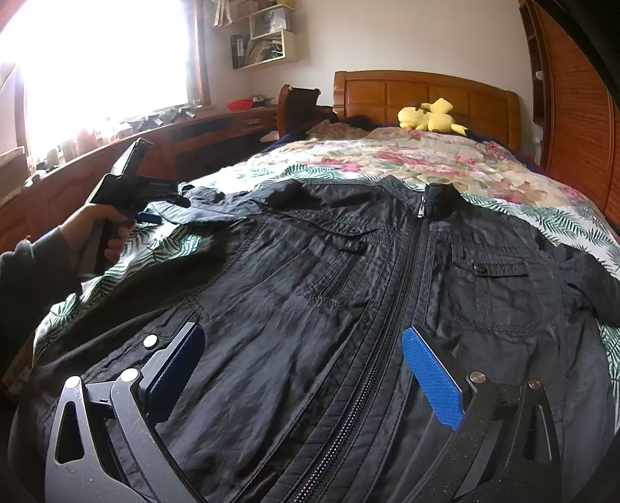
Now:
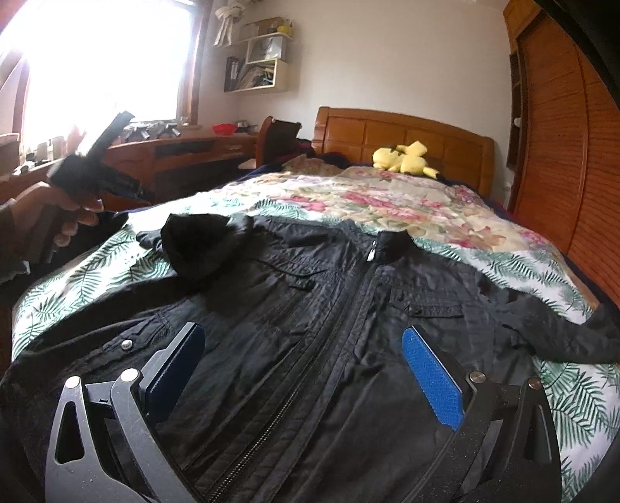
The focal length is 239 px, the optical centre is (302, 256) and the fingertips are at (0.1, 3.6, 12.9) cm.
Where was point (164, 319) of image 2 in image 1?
[195, 303]
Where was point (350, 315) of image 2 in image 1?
[413, 278]
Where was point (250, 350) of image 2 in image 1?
[306, 331]
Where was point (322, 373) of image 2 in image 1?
[395, 351]
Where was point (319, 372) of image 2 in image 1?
[392, 351]
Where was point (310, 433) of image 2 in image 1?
[393, 433]
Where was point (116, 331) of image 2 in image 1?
[139, 326]
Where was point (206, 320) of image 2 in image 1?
[246, 299]
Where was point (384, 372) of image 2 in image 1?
[465, 344]
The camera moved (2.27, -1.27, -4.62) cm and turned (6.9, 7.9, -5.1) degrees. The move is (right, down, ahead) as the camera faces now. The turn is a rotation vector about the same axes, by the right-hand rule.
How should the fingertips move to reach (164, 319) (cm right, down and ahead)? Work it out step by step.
Same point in image 1: (195, 303)
Lens distortion: too large to triangulate
Depth ≈ 23.6 cm
Right of the camera ≈ -15.9 cm
Down from the camera ≈ 7.2 cm
Offset = (right, down, depth) - fingertips = (-15.9, 7.2, 23.6) - (0.1, 3.6, 12.9) = (-16.0, 3.6, 10.7) cm
Is that point where the fingertips would close? no
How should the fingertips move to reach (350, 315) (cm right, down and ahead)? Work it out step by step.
Same point in image 1: (413, 278)
Lens distortion: too large to triangulate
Depth ≈ 29.3 cm
Right of the camera ≈ 6.0 cm
Down from the camera ≈ 7.5 cm
Offset = (right, down, depth) - fingertips = (6.0, 7.5, 29.3) - (0.1, 3.6, 12.9) = (5.9, 3.9, 16.4) cm
Is that point where the fingertips would close? no
